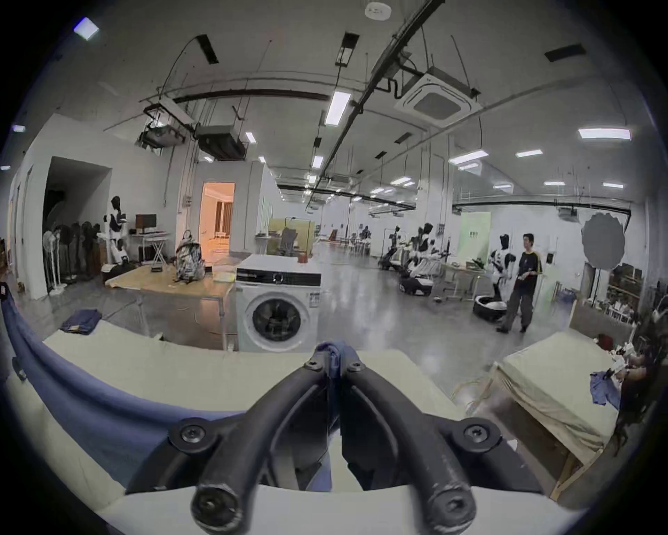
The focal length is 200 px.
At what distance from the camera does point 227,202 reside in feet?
18.137

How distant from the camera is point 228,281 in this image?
1198 mm

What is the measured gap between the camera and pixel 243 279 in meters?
1.195

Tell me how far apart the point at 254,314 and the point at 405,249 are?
6072 mm

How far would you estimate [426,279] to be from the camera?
4262 mm

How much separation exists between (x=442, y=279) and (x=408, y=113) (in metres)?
4.715

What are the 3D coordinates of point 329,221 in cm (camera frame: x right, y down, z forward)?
(-17.8, -178.3, 749.2)

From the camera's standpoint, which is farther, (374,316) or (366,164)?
(366,164)

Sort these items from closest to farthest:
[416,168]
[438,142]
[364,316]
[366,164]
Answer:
[364,316]
[438,142]
[416,168]
[366,164]

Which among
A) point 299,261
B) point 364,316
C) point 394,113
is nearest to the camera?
point 299,261

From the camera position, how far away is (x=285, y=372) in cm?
69.3

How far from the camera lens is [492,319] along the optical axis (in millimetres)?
2671

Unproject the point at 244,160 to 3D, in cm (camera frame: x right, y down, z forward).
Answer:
(-282.5, -339.3, 527.5)

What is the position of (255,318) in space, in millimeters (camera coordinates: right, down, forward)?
(-548, 356, 1287)

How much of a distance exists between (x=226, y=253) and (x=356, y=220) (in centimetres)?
486.0

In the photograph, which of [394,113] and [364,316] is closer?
[364,316]

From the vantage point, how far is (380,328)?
2.420 meters

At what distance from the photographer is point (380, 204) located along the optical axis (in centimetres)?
734.7

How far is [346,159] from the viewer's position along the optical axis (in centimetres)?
762.8

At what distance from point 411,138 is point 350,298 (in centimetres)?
654.5

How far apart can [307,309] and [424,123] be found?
22.202 feet

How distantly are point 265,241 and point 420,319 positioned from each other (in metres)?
4.958
